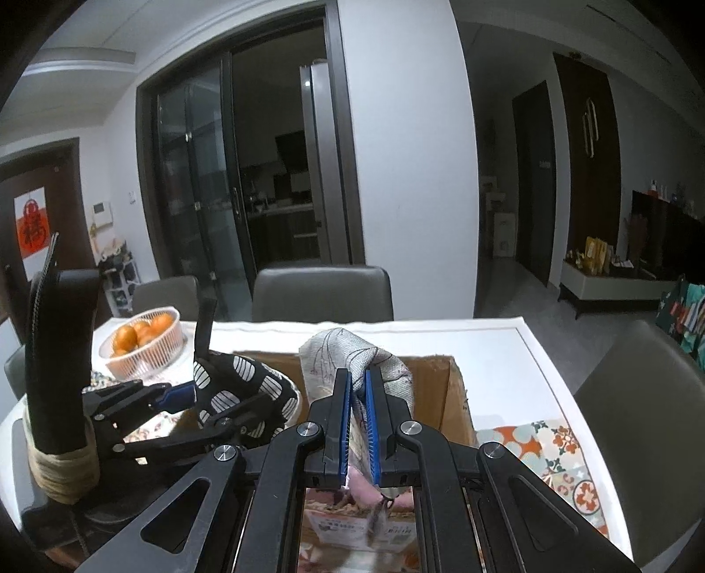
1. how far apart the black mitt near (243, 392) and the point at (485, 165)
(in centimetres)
381.6
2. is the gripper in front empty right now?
No, its jaws are closed on a pale grey cloth.
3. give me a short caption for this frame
Two grippers holding cloths over a cardboard box
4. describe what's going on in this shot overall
Two black grippers hold fabric items at a white-topped table indoors, one with a pale cloth and the other with a black and white patterned piece. An open cardboard box sits under them, with a basket of orange fruit off to the left. Grey chairs surround the table, and there's a dark-framed sliding glass door behind it.
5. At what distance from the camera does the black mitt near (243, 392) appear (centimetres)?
15.4
